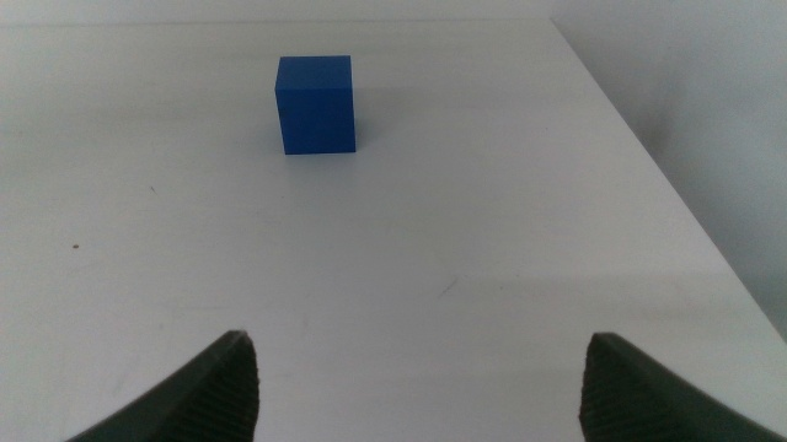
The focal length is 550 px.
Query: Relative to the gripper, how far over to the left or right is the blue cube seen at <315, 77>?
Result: 0.060 metres to the left.
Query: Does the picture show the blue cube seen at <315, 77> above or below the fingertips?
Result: Above.
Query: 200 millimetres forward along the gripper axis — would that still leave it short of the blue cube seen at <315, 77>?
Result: Yes.
